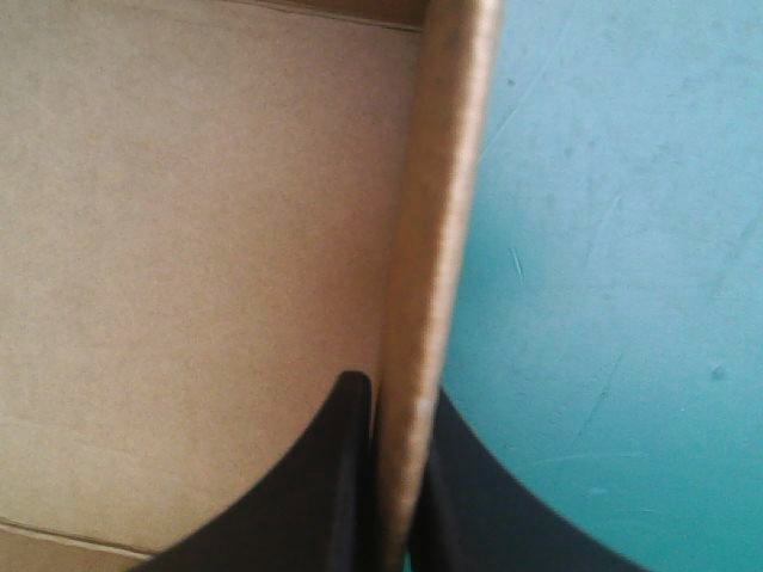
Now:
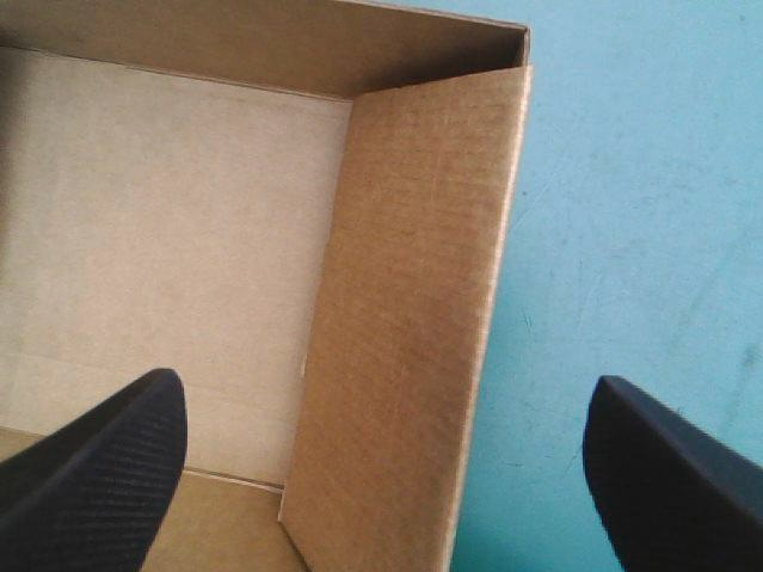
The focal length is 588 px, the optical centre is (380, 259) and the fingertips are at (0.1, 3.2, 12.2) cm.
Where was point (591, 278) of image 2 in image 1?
[606, 202]
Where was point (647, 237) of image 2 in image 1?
[686, 138]
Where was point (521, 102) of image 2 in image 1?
out of view
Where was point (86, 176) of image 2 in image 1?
out of view
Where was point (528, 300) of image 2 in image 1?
[518, 236]
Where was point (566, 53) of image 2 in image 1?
out of view
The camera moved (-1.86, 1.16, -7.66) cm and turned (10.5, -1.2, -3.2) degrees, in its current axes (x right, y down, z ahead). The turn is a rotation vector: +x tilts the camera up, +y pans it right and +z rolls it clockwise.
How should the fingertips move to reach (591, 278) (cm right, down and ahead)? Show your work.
In image 1: (606, 202)
Lens distortion: small
With the camera's turn undone = (606, 202) rotated by (-10.5, 1.2, 3.2) degrees = (620, 323)
Parallax in y = 323 - 278 = 45 px
Pixels from centre = 323 - 259 = 64 px
Depth = (focal length * move down - pixels from centre * move ahead) / parallax = (588 * 1.16 - 64 * (-7.66)) / 45 = (682.08 - (-490.24)) / 45 = 1172.32 / 45 = 26.1 cm
Right of the camera = (x - centre x) * depth / focal length = (591 - 380) * 26.1 / 588 = 9.4 cm
Down from the camera = (y - centre y) * depth / focal length = (278 - 259) * 26.1 / 588 = 0.8 cm
Offset = (right, down, depth) - fingertips = (9.4, 0.8, 26.1) - (0.1, 3.2, 12.2) = (9.3, -2.4, 13.9) cm
Between the fingers? no
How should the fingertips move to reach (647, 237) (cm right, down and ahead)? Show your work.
In image 1: (686, 138)
Lens distortion: small
With the camera's turn undone = (686, 138) rotated by (-10.5, 1.2, 3.2) degrees = (699, 264)
Parallax in x = 699 - 647 = 52 px
Pixels from centre = 699 - 380 = 319 px
Depth = (focal length * move right - pixels from centre * move ahead) / parallax = (588 * (-1.86) - 319 * (-7.66)) / 52 = (-1093.68 - (-2443.54)) / 52 = 1349.86 / 52 = 26.0 cm
Right of the camera = (x - centre x) * depth / focal length = (647 - 380) * 26.0 / 588 = 11.8 cm
Down from the camera = (y - centre y) * depth / focal length = (237 - 259) * 26.0 / 588 = -1.0 cm
Offset = (right, down, depth) - fingertips = (11.8, -1.0, 26.0) - (0.1, 3.2, 12.2) = (11.7, -4.2, 13.8) cm
Between the fingers? no
